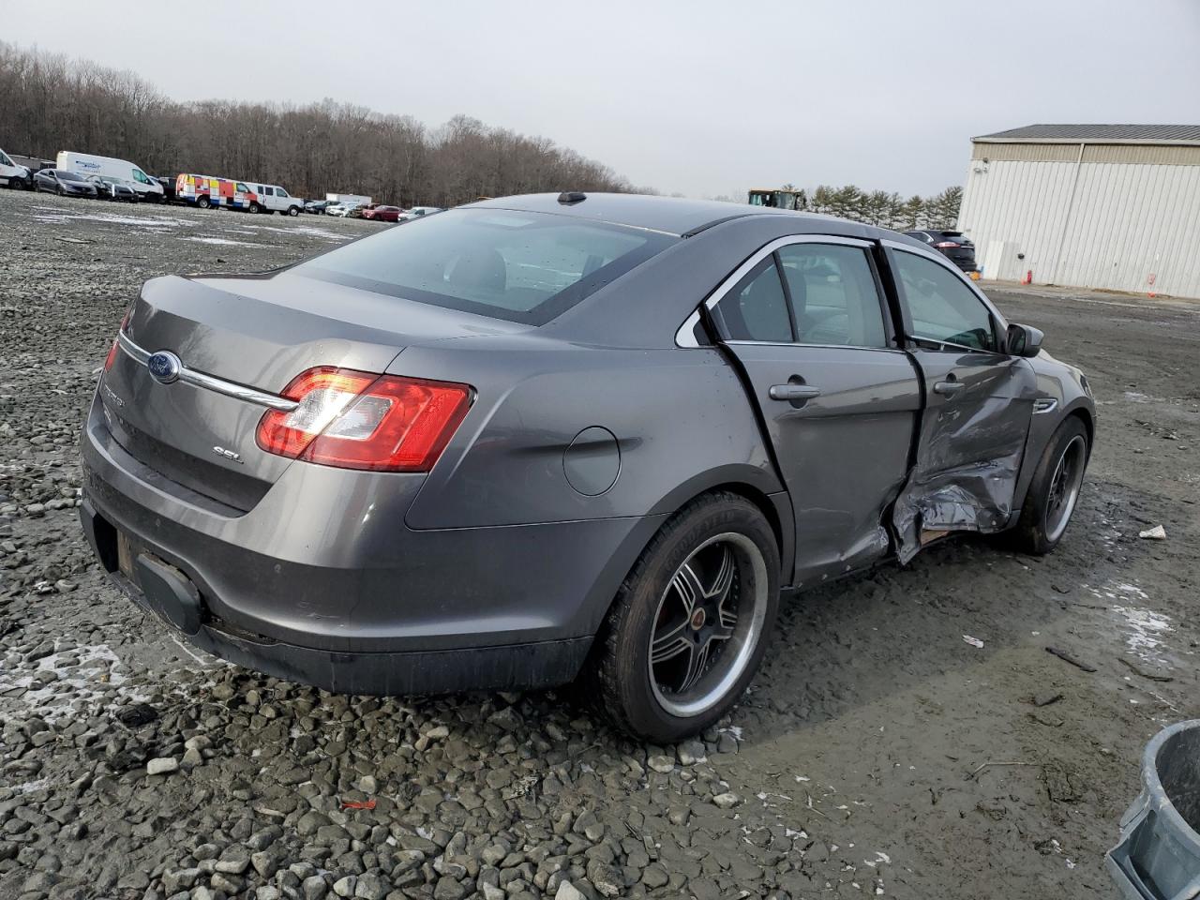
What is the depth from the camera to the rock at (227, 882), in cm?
200.8
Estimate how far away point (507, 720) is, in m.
2.758
